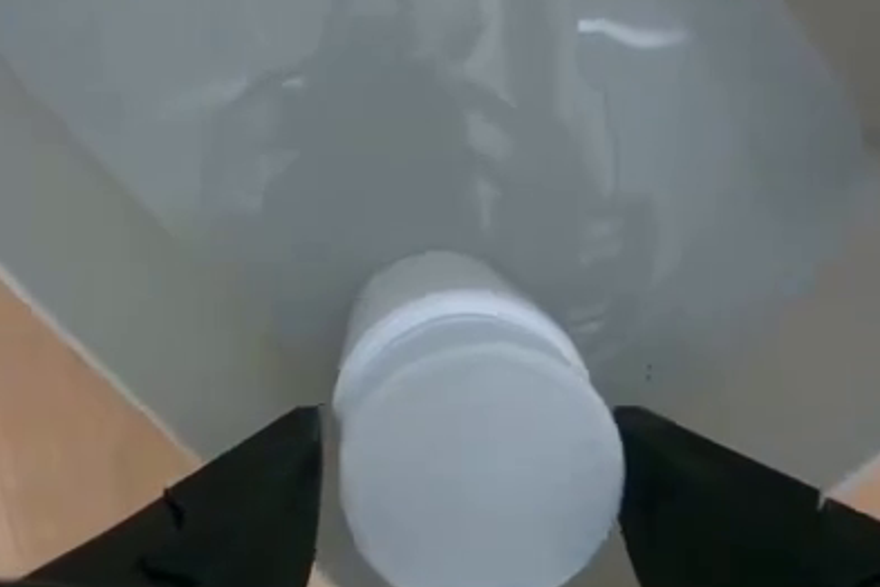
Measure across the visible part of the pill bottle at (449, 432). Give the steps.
True size ≈ 3.5 cm
Edge pixels: (338, 444), (612, 417)
Size in pixels = sqrt((612 - 338)^2 + (444 - 417)^2) = 275 px
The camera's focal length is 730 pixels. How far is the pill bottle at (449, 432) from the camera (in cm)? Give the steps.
Distance from the camera = focal length * true size / size in pixels = 730 * 3.5 / 275 = 9.3 cm
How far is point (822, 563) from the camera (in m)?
0.06
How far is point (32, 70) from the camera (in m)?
0.15
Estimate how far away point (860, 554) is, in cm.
6.1
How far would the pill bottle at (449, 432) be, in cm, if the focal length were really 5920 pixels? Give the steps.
Distance from the camera = focal length * true size / size in pixels = 5920 * 3.5 / 275 = 75.3 cm
